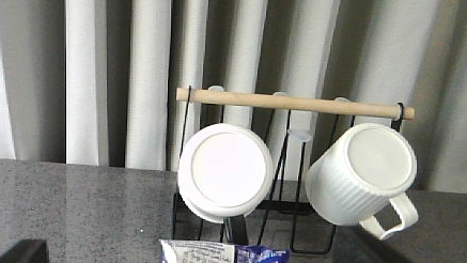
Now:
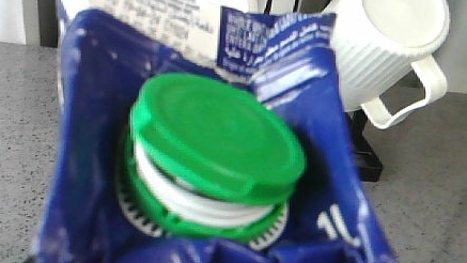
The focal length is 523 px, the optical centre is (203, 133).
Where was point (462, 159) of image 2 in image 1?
[452, 258]
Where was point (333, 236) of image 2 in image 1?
out of view
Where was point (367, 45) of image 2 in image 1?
[354, 187]
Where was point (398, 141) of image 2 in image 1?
[399, 243]
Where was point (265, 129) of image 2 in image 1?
out of view
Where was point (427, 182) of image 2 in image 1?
out of view
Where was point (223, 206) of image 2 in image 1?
out of view
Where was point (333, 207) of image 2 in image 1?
out of view
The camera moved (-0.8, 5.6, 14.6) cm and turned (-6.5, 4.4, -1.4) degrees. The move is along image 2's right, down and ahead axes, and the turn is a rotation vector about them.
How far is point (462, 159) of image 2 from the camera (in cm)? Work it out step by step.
In image 1: (452, 258)
Lens distortion: small
With the camera's turn undone = (452, 258) rotated by (6.5, -4.4, 1.4) degrees = (398, 199)
Parallax in x = 398 − 462 = -64 px
Pixels from centre = 398 − 203 = 195 px
Depth = (focal length × move right − pixels from centre × move ahead) / parallax = (523 × (-0.8) − 195 × 14.6) / (-64) = (-418.4 − 2847) / (-64) = -3265.4 / (-64) = 51.0 cm
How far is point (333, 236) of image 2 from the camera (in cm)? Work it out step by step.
In image 1: out of view, so can't triangulate
Depth ≈ 8.1 cm
